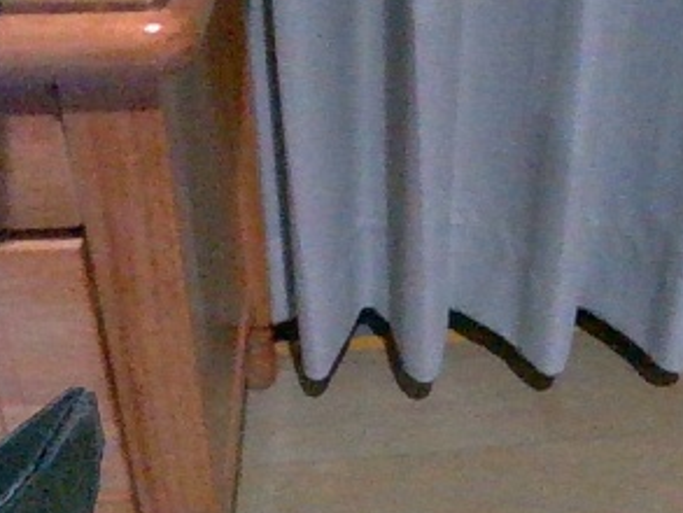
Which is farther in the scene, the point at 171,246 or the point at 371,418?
the point at 371,418

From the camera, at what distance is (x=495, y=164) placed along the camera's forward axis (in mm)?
819

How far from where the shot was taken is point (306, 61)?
73.3 cm

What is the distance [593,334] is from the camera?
106.4 centimetres

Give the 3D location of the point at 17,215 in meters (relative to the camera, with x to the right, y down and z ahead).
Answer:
(-0.137, -0.018, 0.402)

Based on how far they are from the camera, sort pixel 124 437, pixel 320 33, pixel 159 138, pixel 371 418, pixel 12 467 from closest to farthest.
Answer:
1. pixel 12 467
2. pixel 159 138
3. pixel 124 437
4. pixel 320 33
5. pixel 371 418

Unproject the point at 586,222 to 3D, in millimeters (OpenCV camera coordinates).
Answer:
(227, -32, 851)

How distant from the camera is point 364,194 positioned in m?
0.83

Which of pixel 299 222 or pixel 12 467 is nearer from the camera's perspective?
pixel 12 467

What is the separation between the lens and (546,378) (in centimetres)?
99.0

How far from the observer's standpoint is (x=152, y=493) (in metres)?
0.48

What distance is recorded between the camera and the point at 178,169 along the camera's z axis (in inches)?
15.65

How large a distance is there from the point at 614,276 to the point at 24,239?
0.63 meters

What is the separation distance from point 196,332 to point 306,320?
0.43 meters

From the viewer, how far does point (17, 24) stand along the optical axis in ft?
1.14

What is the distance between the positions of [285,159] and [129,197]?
44.0cm

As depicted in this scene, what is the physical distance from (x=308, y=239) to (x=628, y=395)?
16.06 inches

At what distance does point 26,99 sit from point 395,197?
482 mm

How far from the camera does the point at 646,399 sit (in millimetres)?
976

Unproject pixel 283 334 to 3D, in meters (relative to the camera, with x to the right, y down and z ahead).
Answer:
(-0.061, 0.082, 0.990)

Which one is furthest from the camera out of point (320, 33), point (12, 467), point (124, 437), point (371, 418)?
point (371, 418)

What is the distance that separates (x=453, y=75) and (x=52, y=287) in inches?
16.84

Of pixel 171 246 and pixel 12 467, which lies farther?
pixel 171 246
